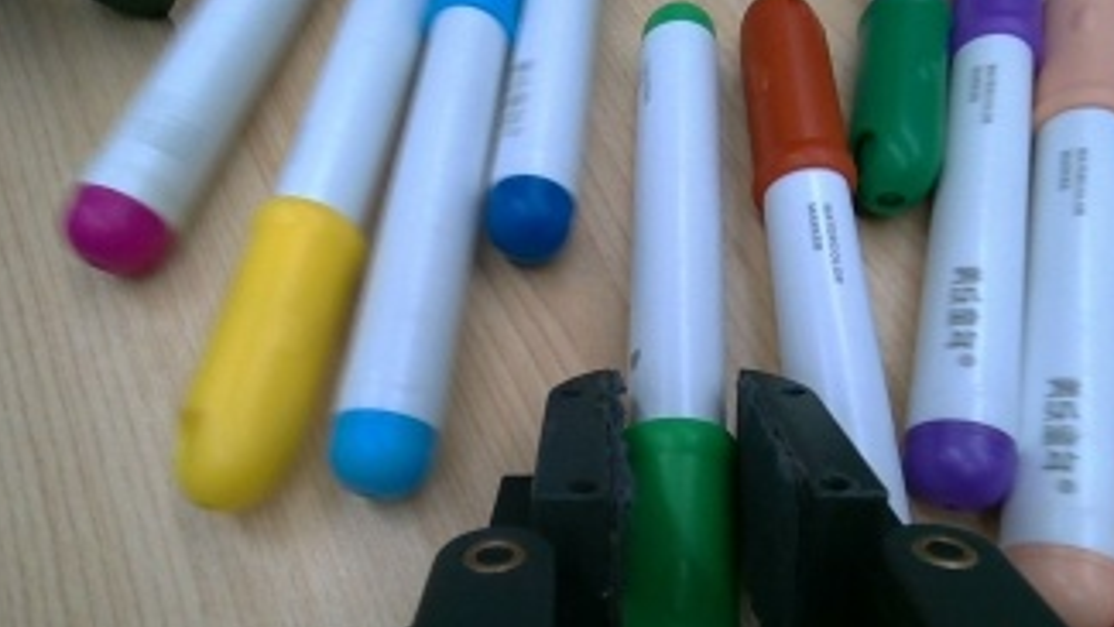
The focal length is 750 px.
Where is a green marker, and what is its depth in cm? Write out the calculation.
Position in the image: (896, 121)
Endpoints: (856, 90), (945, 93)
Size in the image = √((945 - 856)² + (93 - 90)²) = 89 px
True size ≈ 1.6 cm
Depth = focal length × true size / size in the image = 750 × 1.6 / 89 = 13.5 cm
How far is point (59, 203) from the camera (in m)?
0.133
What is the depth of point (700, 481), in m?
0.085
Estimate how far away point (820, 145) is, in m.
0.126
